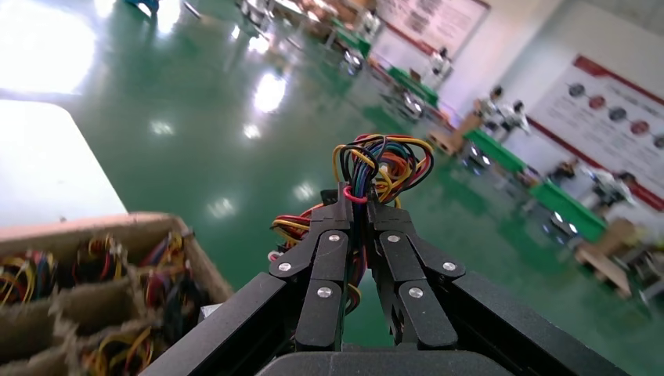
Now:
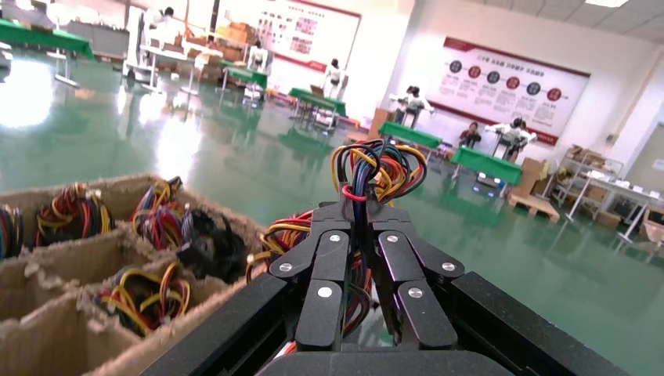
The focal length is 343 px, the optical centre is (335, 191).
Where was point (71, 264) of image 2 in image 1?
[83, 307]
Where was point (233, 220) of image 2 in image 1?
[217, 287]
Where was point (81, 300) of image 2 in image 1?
[69, 355]
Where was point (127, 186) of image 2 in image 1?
[153, 227]
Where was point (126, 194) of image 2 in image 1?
[151, 234]
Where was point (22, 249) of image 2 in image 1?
[53, 289]
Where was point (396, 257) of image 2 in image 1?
on the gripper
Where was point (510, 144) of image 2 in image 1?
[604, 195]
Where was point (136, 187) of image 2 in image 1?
[161, 228]
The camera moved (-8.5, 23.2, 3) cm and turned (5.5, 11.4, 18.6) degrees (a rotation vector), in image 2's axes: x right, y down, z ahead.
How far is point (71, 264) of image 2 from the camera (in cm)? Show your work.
Same point in image 1: (83, 307)
Lens distortion: small
Corrected for the turn = (83, 307) rotated by (-5.5, -11.4, -18.6) degrees = (14, 478)
Shift in y = 478 - 264 = 214 px
Pixels from centre = 478 - 191 = 287 px
Depth = (focal length × move down - pixels from centre × move ahead) / shift = (343 × 23.2 - 287 × 3) / 214 = (7957.6 - 861) / 214 = 7096.6 / 214 = 33.2 cm
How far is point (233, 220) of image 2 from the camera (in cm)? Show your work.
Same point in image 1: (217, 287)
Lens distortion: small
Corrected for the turn = (217, 287) rotated by (-5.5, -11.4, -18.6) degrees = (178, 383)
Shift in y = 383 - 220 = 163 px
Pixels from centre = 383 - 191 = 192 px
Depth = (focal length × move down - pixels from centre × move ahead) / shift = (343 × 23.2 - 192 × 3) / 163 = (7957.6 - 576) / 163 = 7381.6 / 163 = 45.3 cm
